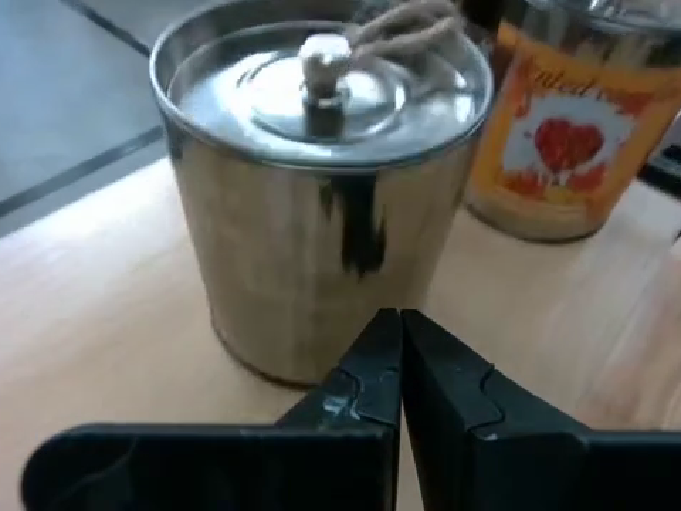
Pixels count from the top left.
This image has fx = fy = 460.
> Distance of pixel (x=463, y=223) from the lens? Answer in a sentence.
The depth is 205 mm.
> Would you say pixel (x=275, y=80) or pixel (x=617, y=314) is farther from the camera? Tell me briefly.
Looks like pixel (x=617, y=314).
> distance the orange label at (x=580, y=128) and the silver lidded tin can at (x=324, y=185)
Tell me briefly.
Around 108 mm, point to point.
